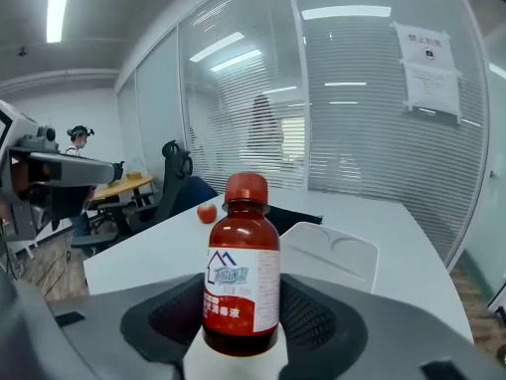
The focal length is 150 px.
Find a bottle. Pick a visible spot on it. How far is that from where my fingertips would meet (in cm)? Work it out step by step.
Where the fingertips would meet: pixel (236, 267), depth ≈ 10.7 cm
Bottle: pixel (242, 285), depth ≈ 7.7 cm
Ahead = object depth − fingertip depth = 7.7 − 10.7 = -3.0 cm
Right of the fingertips ≈ 0.5 cm
Down from the fingertips ≈ -0.3 cm
Distance = √(ahead² + right² + down²) = √((-3.0)² + 0.5² + (-0.3)²) = 3.1 cm
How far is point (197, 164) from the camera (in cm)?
131.4
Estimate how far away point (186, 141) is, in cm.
126.9
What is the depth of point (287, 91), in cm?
72.5
